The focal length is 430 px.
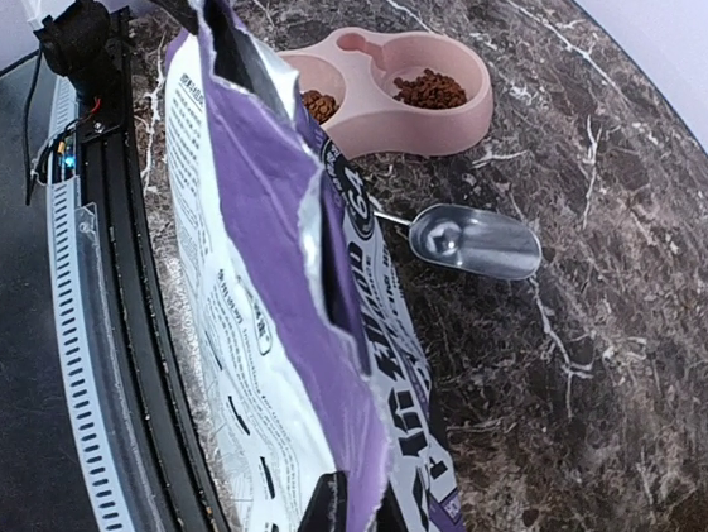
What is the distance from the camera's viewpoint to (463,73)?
0.452m

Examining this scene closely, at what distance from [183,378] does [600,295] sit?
40.3 cm

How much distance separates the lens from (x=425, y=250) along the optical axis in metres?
0.375

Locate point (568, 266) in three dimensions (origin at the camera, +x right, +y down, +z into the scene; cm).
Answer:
(21.3, 0.0, 39.4)

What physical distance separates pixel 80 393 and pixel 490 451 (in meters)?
0.381

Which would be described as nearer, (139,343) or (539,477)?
(539,477)

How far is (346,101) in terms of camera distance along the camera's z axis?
40.8 centimetres

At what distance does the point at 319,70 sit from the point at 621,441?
0.490 metres

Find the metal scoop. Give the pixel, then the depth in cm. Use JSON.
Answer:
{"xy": [473, 241], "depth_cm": 35.1}

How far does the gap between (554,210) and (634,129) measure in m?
0.201

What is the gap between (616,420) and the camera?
33.5 centimetres

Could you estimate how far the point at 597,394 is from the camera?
346 millimetres

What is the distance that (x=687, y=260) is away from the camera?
394 millimetres

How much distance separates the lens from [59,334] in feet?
1.205

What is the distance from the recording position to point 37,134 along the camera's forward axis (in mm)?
475

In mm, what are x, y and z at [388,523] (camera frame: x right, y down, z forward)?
(6, 45, 67)

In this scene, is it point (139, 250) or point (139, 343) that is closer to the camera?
point (139, 343)
